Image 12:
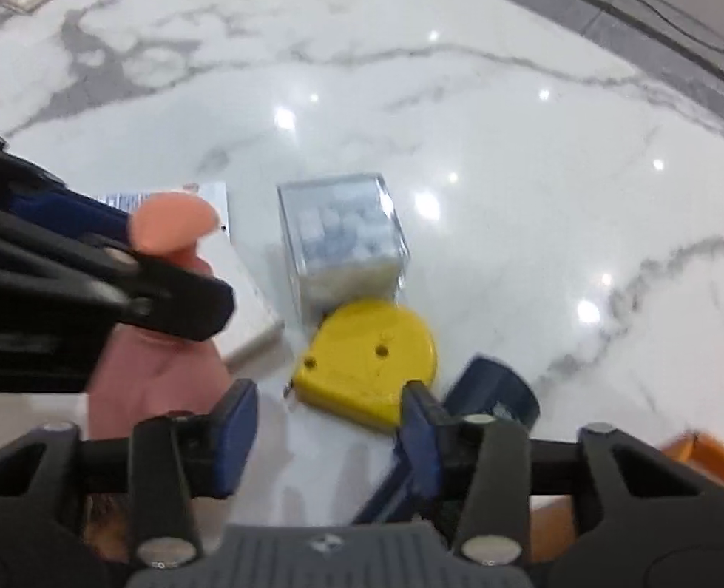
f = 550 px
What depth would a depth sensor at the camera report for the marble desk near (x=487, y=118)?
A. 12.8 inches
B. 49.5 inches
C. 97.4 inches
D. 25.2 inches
A
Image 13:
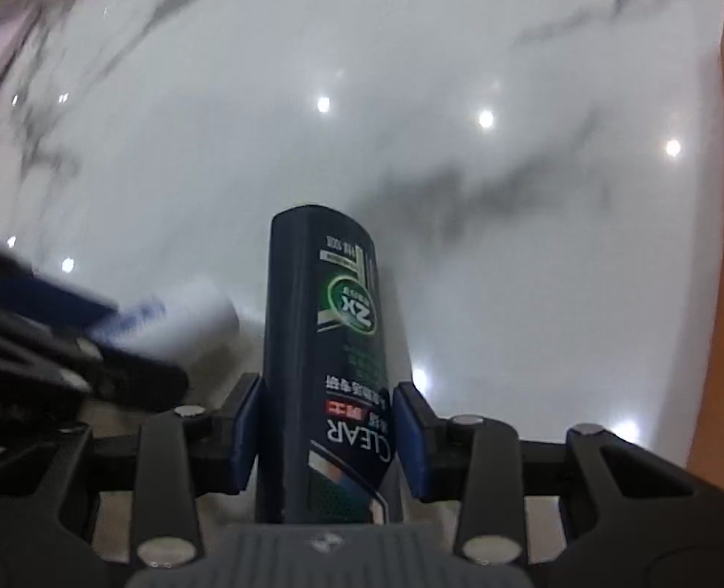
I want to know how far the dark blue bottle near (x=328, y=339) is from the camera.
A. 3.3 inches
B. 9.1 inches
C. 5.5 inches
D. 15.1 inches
C
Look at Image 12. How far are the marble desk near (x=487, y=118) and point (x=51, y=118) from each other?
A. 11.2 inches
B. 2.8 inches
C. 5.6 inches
A
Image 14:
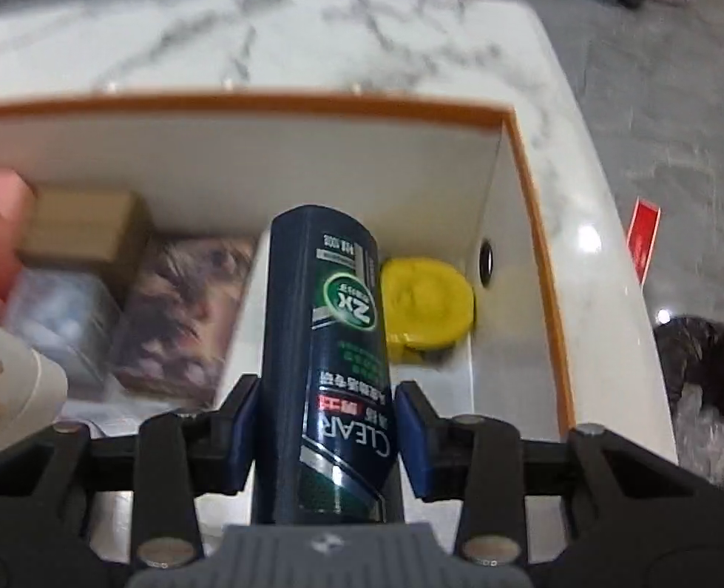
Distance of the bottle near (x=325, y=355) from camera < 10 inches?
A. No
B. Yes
B
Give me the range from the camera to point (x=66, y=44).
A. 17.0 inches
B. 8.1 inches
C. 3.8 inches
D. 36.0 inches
A
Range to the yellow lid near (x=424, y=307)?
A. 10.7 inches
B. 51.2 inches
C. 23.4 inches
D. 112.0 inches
A
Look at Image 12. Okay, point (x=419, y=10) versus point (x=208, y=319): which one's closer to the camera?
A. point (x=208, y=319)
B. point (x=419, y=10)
A
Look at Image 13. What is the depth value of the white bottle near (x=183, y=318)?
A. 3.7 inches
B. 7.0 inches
B
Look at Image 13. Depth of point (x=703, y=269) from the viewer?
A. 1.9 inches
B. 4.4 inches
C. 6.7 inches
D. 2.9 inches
C
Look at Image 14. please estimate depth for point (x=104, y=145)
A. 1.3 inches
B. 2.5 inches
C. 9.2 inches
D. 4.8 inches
C
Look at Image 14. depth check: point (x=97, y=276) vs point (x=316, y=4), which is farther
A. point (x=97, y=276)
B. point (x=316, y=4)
B
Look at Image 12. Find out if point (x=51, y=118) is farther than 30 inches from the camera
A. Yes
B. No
B
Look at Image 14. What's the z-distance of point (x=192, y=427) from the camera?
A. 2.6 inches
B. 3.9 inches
B
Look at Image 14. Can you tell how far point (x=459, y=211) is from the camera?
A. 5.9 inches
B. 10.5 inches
B
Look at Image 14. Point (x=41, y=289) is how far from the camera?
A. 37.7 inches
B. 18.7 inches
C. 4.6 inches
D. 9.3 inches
D
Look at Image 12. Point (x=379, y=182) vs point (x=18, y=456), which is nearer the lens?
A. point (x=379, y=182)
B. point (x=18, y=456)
B
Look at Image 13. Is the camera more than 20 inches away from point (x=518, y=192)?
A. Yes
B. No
B
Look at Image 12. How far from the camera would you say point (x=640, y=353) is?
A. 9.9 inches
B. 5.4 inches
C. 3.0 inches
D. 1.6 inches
A
